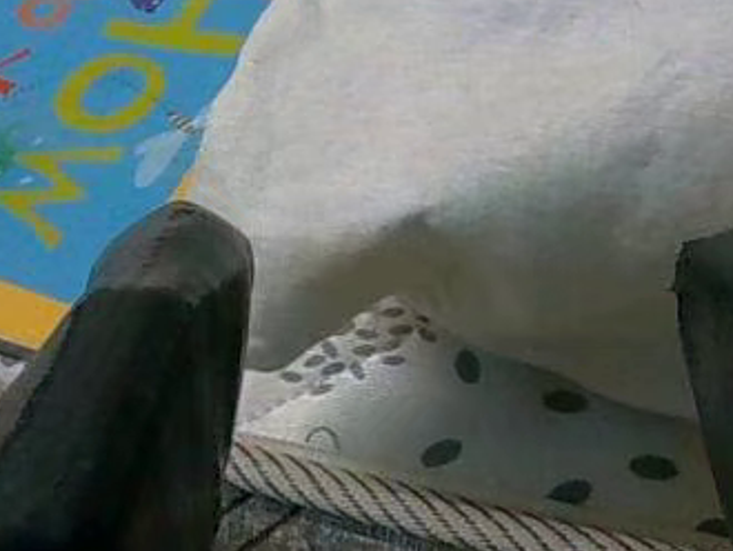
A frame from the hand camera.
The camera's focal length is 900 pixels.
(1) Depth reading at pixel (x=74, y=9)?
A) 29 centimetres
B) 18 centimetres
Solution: A)
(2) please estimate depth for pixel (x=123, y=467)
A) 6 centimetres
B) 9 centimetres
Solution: A)
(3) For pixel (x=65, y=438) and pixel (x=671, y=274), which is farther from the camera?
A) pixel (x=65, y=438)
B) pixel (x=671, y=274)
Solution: B)
